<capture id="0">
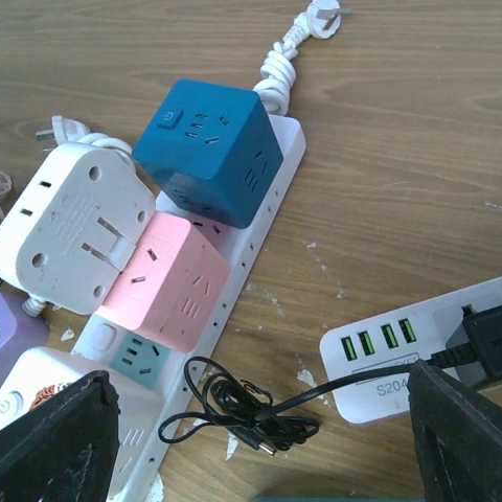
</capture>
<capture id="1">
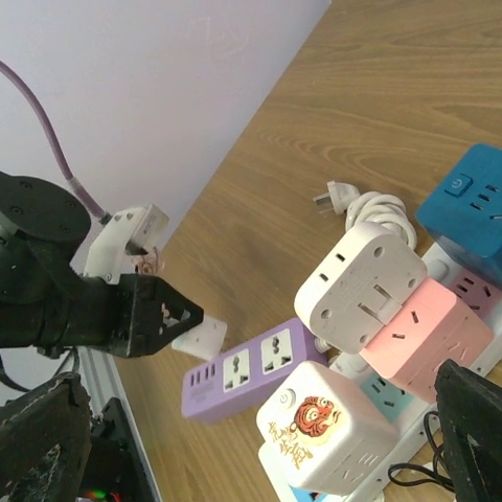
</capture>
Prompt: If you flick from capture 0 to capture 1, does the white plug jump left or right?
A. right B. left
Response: A. right

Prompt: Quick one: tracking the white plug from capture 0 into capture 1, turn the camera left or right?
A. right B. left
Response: A. right

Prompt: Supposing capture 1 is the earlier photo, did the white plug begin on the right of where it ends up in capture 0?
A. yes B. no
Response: A. yes

